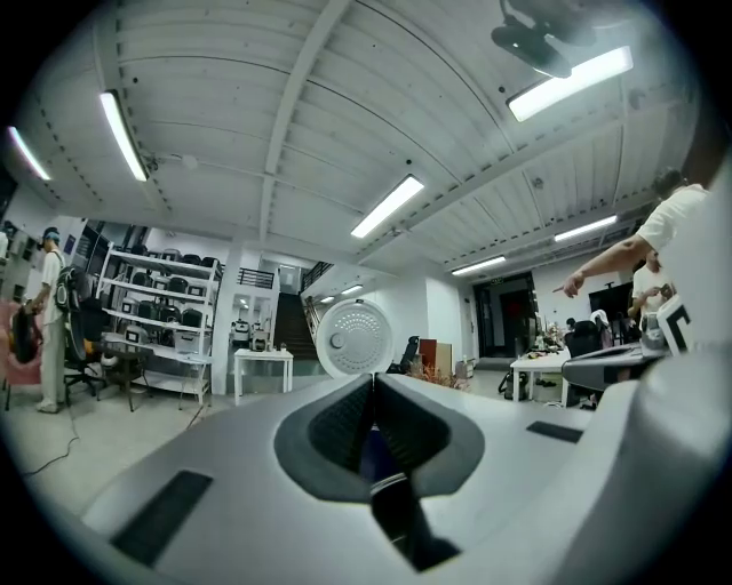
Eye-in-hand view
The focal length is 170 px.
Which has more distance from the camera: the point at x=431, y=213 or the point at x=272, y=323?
the point at x=272, y=323

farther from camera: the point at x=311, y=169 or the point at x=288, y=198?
the point at x=288, y=198

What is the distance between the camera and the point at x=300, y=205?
approx. 2.25 metres

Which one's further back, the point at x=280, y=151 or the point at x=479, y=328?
the point at x=479, y=328

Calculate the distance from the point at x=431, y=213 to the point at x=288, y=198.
approx. 1.99 metres

